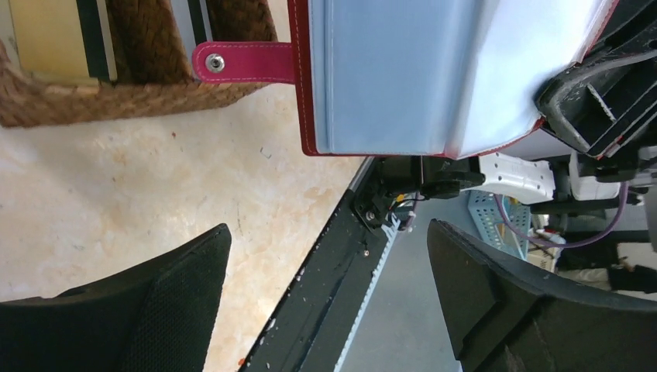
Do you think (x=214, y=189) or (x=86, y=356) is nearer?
(x=86, y=356)

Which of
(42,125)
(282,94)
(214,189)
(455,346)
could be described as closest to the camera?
(455,346)

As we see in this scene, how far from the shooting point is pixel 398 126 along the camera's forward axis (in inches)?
6.72

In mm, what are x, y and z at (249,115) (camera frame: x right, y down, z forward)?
(-91, -75, 358)

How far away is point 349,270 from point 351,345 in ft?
0.309

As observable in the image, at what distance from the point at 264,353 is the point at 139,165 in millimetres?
216

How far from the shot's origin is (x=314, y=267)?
1.328 ft

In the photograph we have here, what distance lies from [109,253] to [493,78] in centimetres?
27.7

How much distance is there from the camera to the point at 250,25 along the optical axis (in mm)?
308

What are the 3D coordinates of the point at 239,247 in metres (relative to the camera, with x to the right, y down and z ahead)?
(-0.093, 0.061, 0.331)

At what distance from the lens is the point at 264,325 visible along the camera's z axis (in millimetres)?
344

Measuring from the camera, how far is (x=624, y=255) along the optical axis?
3638 mm

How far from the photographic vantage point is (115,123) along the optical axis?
0.260 metres

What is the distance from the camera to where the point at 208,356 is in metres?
0.294

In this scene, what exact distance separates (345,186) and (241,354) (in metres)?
0.244

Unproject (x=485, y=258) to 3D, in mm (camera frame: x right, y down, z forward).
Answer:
(45, 21, 98)

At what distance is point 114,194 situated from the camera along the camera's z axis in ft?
0.831

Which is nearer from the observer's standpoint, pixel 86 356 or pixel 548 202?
pixel 86 356

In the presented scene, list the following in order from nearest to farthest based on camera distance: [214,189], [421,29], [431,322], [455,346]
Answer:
[455,346] < [421,29] < [214,189] < [431,322]

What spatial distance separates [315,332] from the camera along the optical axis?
39.0 centimetres

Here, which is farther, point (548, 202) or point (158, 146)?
point (548, 202)

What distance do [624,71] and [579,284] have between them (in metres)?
0.201
